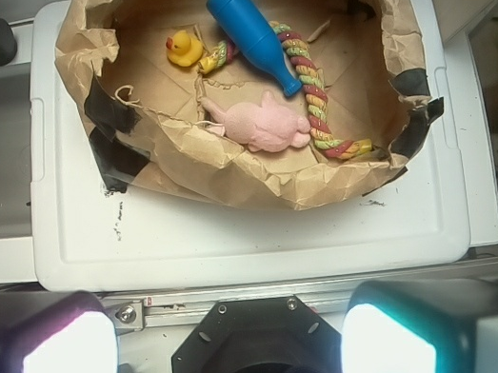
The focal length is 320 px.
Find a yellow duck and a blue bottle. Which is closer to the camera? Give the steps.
Yellow duck: at (185, 49), depth ~ 29.5 cm
Blue bottle: at (229, 4), depth ~ 26.2 cm
Compare the depths: 26.2 < 29.5
Closer to the camera: blue bottle
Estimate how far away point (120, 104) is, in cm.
17.8
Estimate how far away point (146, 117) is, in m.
0.18
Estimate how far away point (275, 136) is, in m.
0.27
